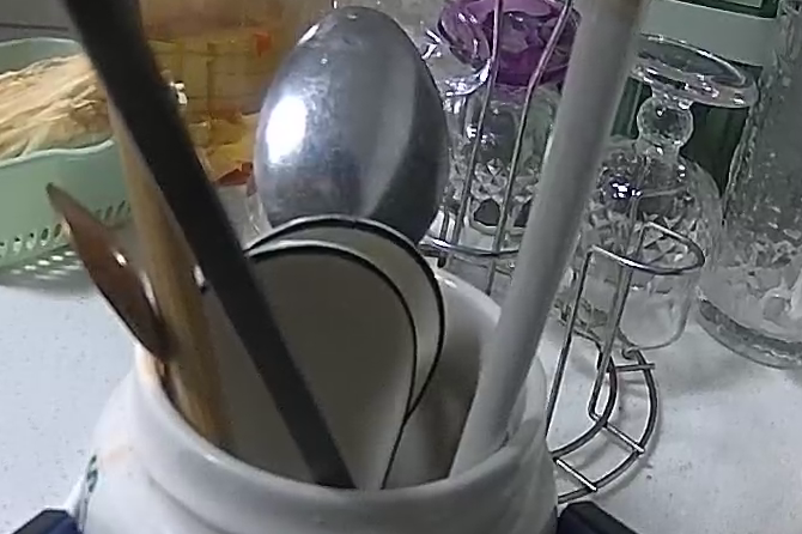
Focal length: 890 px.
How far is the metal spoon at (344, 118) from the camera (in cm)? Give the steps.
Physical size ≈ 3.3 cm
Opposite edges: (262, 108), (447, 132)
Apparent size = sqrt((447 - 262)^2 + (132 - 108)^2) = 187 px
Depth = focal length * physical size / apparent size = 890 * 3.3 / 187 = 15.7 cm
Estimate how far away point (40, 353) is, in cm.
33.2
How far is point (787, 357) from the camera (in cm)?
35.8
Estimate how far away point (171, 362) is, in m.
0.111
